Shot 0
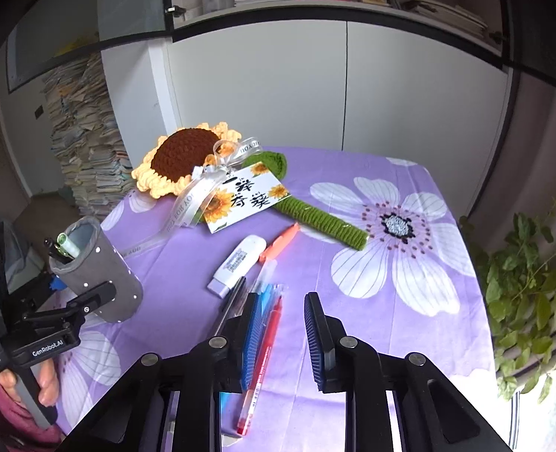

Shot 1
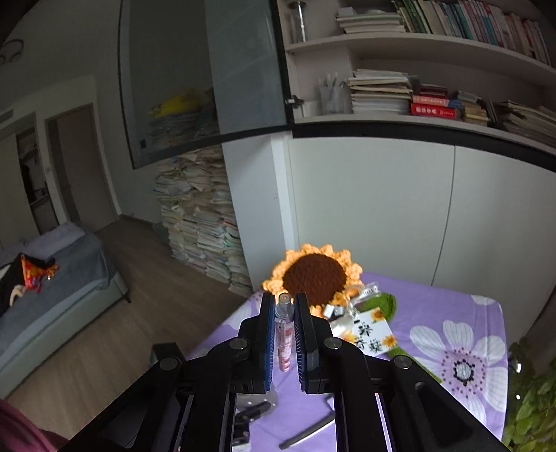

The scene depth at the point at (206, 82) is 17.6 inches.
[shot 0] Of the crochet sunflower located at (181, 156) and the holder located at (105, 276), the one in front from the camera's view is the holder.
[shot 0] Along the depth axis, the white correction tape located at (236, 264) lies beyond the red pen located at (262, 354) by 2.3 inches.
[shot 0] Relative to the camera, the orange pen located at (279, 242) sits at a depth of 9.9 inches.
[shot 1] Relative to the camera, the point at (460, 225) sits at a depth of 20.1 inches.
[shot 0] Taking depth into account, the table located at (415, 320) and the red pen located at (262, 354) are 5.8 inches apart.
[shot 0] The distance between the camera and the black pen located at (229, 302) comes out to 8.0 inches.
